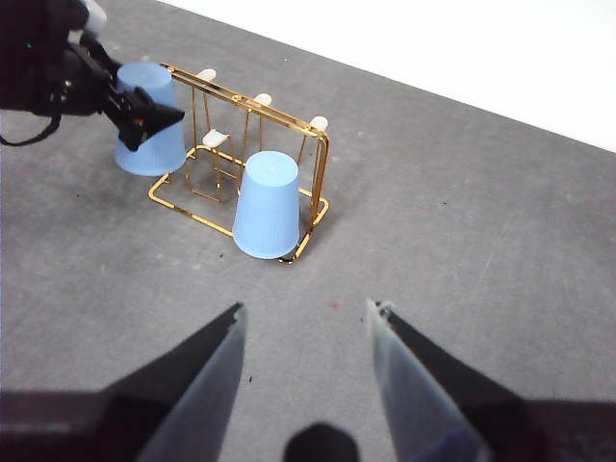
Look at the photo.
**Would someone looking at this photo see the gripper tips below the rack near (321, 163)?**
Yes.

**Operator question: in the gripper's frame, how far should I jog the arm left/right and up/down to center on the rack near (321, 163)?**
It's 0.8 centimetres to the right and 3.6 centimetres down.

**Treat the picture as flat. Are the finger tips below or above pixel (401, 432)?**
The finger tips appear above pixel (401, 432) in the picture.

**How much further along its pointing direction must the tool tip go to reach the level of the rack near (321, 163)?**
The rack near (321, 163): 37.4 centimetres.

